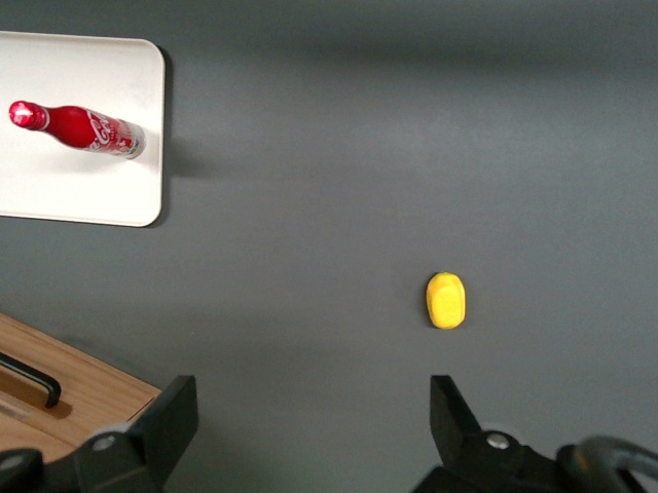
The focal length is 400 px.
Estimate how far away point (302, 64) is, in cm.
55.3
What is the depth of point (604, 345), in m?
0.575
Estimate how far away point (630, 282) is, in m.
0.562
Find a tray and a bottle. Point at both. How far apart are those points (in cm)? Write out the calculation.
Tray: pixel (110, 76), depth ≈ 57.0 cm
Bottle: pixel (78, 127), depth ≈ 45.5 cm
Difference in the image plane ≈ 11.3 cm
Depth difference = 57.0 − 45.5 = 11.5 cm
Total distance = √(difference in the image plane² + depth difference²) = √(11.3² + 11.5²) = 16.1 cm
